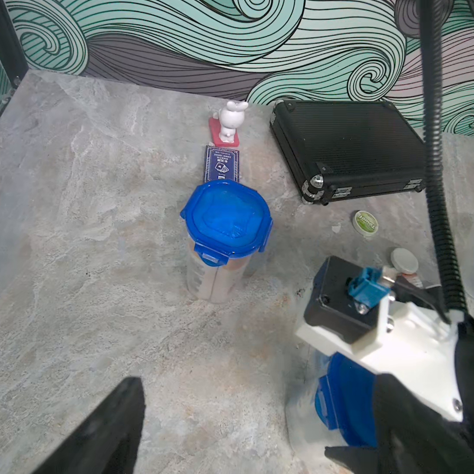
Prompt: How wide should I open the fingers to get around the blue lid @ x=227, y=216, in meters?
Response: roughly 0.08 m

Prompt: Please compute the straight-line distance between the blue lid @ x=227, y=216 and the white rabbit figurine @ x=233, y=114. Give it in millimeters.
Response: roughly 279 mm

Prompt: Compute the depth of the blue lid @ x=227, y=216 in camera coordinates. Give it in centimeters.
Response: roughly 29 cm

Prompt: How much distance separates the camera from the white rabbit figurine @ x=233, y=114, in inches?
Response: roughly 20 in

